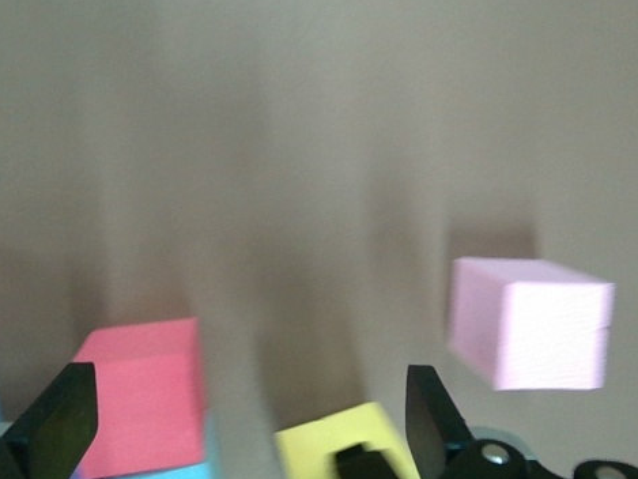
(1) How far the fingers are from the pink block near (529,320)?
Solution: roughly 18.8 centimeters
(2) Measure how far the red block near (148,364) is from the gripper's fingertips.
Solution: roughly 11.0 centimeters
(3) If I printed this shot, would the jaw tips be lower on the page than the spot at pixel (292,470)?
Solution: no
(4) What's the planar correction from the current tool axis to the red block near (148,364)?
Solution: left by 5.6 centimeters; down by 2.8 centimeters
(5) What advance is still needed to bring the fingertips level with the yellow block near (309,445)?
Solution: roughly 13.4 centimeters
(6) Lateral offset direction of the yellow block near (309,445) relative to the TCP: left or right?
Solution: right
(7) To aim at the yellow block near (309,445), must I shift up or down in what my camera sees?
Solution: down
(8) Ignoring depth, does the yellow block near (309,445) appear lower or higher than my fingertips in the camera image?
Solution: lower
